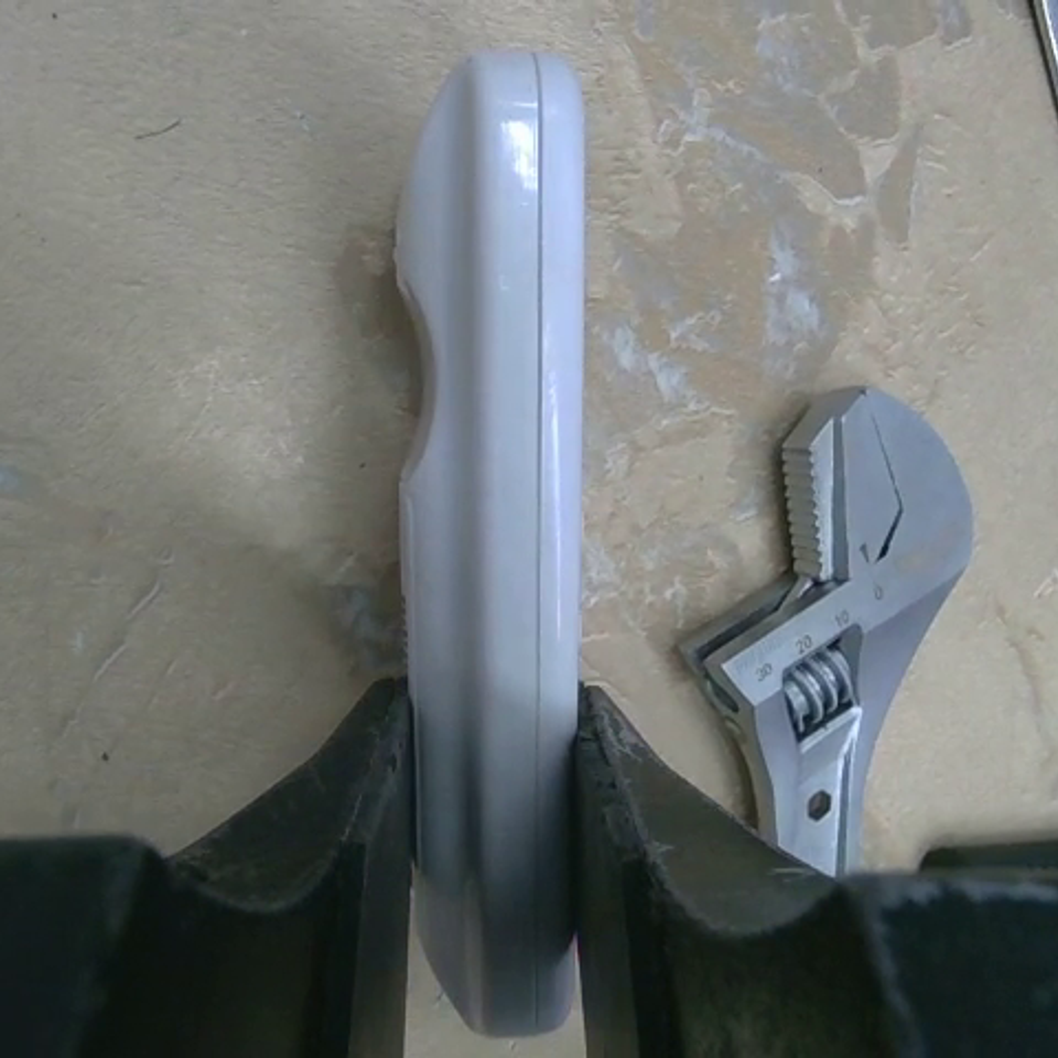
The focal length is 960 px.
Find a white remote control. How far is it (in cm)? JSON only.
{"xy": [494, 441], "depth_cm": 11.4}
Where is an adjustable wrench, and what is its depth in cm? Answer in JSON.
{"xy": [825, 598], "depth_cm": 18.1}
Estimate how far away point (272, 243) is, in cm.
14.6
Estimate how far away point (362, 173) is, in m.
0.15
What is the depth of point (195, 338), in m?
0.14
